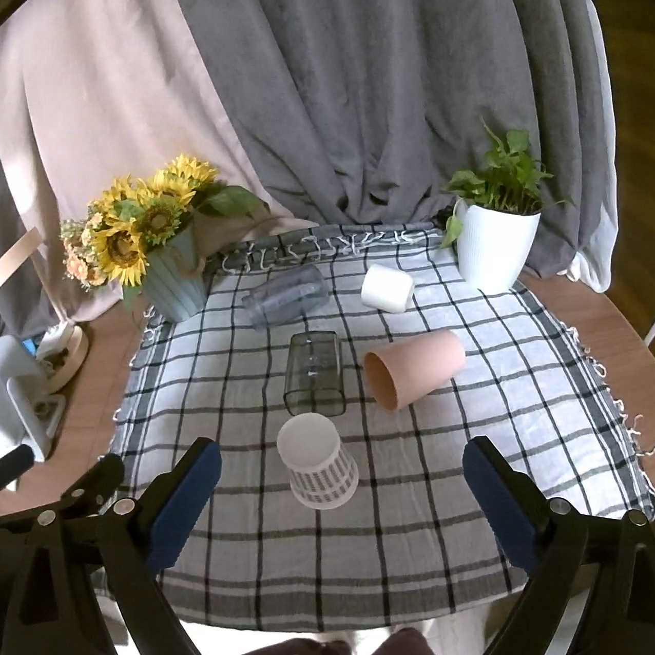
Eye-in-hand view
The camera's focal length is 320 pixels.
> In the picture, would the green plant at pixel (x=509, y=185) be moved right or left to get to the checked cloth at pixel (x=409, y=551)?
left
> Do you think the pink cup at pixel (x=406, y=370) is too wide for the gripper fingers if they open to 3 centimetres?
yes
> Measured from the camera's view, what's the offset of the white cup at pixel (x=324, y=469) from the checked cloth at pixel (x=409, y=551) in left/right, up/down and forward/back? (in centimeters) Use signs: + is right and up and forward.
(-8, 10, -1)
> Keeping the green plant where it is, which way must the pink cup at pixel (x=406, y=370) be moved to reach it, right or left?
right
> The pink cup at pixel (x=406, y=370) stays where it is. Does the green plant need to move up or down in the image to get there?
down
> Destination is the green plant. Moving the white cup at pixel (x=324, y=469) there: closer to the camera or farther from the camera?
farther
